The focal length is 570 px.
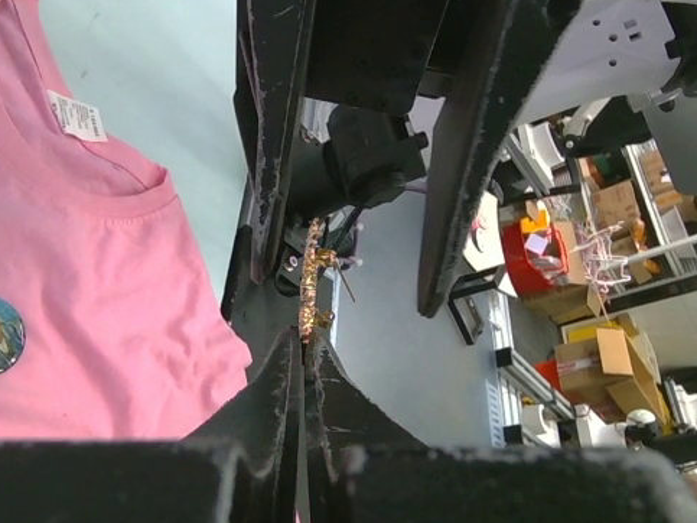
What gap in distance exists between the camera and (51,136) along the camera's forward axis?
0.352m

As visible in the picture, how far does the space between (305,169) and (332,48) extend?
34.2 cm

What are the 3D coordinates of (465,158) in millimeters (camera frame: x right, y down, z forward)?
(28, -25, 142)

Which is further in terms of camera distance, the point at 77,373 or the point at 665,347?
the point at 665,347

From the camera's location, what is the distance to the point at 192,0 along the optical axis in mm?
551

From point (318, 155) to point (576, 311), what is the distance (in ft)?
12.391

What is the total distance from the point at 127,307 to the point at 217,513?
35.0 centimetres

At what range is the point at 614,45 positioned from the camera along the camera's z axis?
1.394ft

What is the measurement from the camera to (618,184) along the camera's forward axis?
432.2cm

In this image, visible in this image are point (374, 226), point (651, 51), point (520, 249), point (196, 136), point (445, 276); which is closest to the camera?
point (445, 276)

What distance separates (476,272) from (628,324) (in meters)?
3.847

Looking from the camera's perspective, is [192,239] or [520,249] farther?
[520,249]

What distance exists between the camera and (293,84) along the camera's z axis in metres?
0.142

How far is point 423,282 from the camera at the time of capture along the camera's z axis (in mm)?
156

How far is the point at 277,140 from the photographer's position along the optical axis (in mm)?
144

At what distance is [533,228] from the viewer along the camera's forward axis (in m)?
3.764

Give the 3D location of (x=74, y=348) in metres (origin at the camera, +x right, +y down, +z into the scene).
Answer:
(-0.160, 0.051, 0.316)

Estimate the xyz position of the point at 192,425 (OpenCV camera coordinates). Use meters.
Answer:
(-0.105, 0.110, 0.368)

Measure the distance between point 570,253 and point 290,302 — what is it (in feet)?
12.525

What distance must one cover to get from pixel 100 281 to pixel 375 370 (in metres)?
0.316

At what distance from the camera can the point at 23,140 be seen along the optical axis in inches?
13.15

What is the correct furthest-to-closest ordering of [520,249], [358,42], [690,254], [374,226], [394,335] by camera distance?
[690,254] → [520,249] → [374,226] → [394,335] → [358,42]

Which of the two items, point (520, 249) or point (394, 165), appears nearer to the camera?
point (394, 165)
